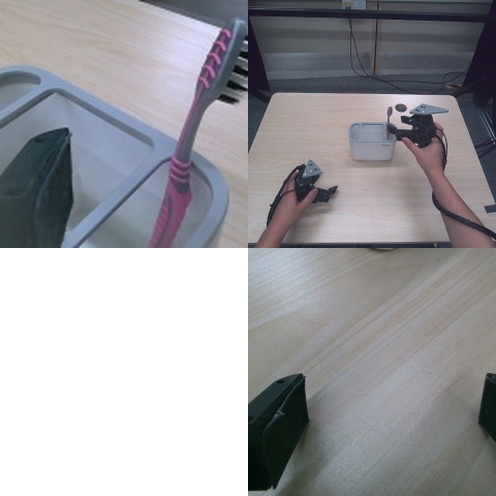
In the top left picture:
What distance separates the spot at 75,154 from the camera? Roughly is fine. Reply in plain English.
Looking through the camera, the spot at 75,154 is about 0.24 m away.

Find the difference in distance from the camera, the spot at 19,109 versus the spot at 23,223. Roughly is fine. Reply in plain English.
The spot at 19,109 is farther from the camera than the spot at 23,223 by 0.12 m.

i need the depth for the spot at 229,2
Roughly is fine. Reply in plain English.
By my estimate, the spot at 229,2 is 1.88 m from the camera.

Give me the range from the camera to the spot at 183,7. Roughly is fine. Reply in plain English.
From the viewpoint of this photo, the spot at 183,7 is 1.89 m away.

